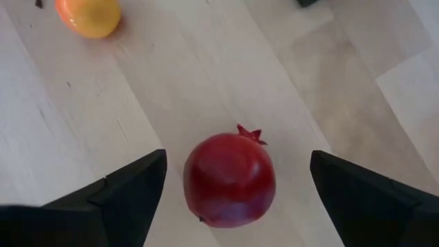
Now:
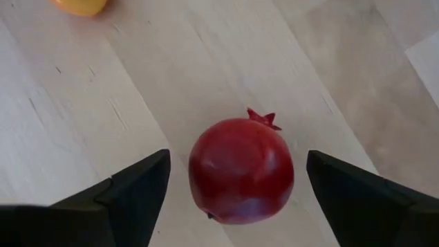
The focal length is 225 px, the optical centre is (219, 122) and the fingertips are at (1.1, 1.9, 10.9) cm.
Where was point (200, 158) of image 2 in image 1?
[193, 168]
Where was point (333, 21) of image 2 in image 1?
[315, 51]
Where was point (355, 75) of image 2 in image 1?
[332, 98]
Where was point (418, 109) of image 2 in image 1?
[386, 129]
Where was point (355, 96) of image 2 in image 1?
[332, 117]
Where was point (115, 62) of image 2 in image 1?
[120, 79]
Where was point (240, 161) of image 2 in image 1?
[228, 170]
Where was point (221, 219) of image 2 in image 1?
[211, 222]
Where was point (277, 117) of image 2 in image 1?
[263, 134]
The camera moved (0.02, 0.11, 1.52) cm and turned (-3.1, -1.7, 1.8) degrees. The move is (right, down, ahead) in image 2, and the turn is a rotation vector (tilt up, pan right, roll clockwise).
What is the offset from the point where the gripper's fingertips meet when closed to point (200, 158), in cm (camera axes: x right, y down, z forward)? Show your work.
In image 1: (193, 168)
Lens distortion: small
With the camera's turn undone = (193, 168) rotated by (3.1, 1.7, -1.8) degrees = (201, 156)
Disparity in y = 156 - 158 = -2 px, too small to triangulate
Estimated depth: about 9.3 cm
Right of the camera = (x - centre x) * depth / focal length = (200 - 219) * 9.3 / 225 = -0.8 cm
Down from the camera = (y - centre y) * depth / focal length = (158 - 122) * 9.3 / 225 = 1.5 cm
From the fingertips = (right, down, depth) - fingertips = (-0.8, 1.5, 9.3) - (1.1, 1.9, 10.9) = (-1.9, -0.4, -1.6) cm
Between the fingers? yes
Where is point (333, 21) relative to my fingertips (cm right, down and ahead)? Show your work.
In image 1: (315, 51)
Lens distortion: small
With the camera's turn undone = (315, 51) rotated by (3.1, 1.7, -1.8) degrees = (322, 33)
Disparity in y = 33 - 21 = 12 px
Pixels from centre = 33 - 122 = -89 px
Depth = (focal length * move down - pixels from centre * move ahead) / disparity = (225 * 0.11 - (-89) * 1.52) / 12 = (24.75 - (-135.28)) / 12 = 160.03 / 12 = 13.3 cm
Right of the camera = (x - centre x) * depth / focal length = (333 - 219) * 13.3 / 225 = 6.7 cm
Down from the camera = (y - centre y) * depth / focal length = (21 - 122) * 13.3 / 225 = -6.0 cm
From the fingertips = (right, down, depth) - fingertips = (6.7, -6.0, 13.3) - (1.1, 1.9, 10.9) = (5.6, -7.9, 2.4) cm
Between the fingers? no
